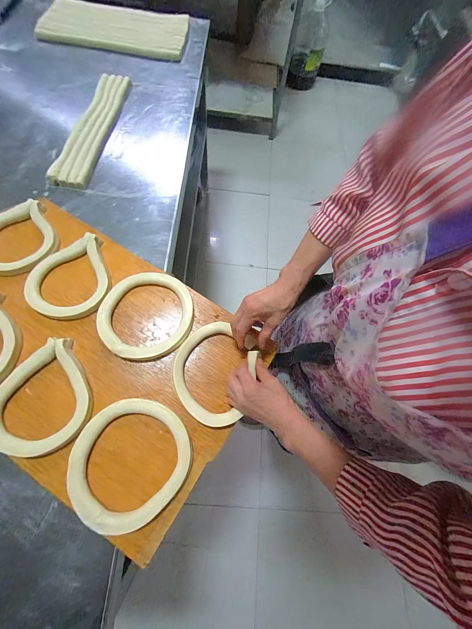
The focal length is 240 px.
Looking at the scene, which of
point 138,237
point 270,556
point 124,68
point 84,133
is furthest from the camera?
point 270,556

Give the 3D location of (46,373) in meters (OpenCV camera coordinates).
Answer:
(-0.334, 0.104, 0.426)

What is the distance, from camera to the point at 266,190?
179.3cm

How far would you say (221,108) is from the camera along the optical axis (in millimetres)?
1847

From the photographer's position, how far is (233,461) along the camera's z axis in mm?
1214

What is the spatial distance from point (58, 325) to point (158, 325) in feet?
0.60

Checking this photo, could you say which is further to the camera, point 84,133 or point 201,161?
point 201,161

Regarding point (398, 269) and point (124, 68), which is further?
point (124, 68)

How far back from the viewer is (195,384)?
445 mm

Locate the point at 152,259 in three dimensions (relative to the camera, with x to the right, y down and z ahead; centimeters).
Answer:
(-18.7, -12.4, 54.0)

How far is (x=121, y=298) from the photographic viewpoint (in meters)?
0.49

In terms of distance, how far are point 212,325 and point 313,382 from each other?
0.21 metres

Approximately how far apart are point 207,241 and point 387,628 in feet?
7.09

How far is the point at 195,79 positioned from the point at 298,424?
110.1 centimetres

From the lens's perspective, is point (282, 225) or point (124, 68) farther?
point (282, 225)

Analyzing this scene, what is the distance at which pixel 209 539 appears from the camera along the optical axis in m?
1.02

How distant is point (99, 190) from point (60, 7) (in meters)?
0.91

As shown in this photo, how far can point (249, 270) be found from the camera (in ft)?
5.00

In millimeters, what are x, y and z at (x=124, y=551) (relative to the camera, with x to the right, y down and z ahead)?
(-158, 335, 342)

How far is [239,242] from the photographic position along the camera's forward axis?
1.62m

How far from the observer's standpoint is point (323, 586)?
3.549 ft

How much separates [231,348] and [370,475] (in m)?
0.28

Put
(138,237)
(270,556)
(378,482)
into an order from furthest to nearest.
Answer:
(270,556) → (138,237) → (378,482)
